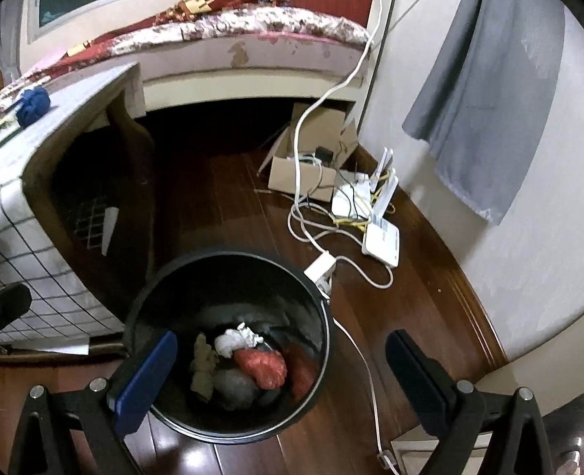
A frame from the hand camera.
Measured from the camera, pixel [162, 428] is 0.321 metres away.
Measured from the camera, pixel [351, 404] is 0.405 metres away.
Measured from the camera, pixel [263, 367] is 0.389 metres away.
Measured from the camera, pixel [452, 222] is 0.593 metres away.
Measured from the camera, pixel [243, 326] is 0.449 metres away.
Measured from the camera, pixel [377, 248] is 0.627 metres away.
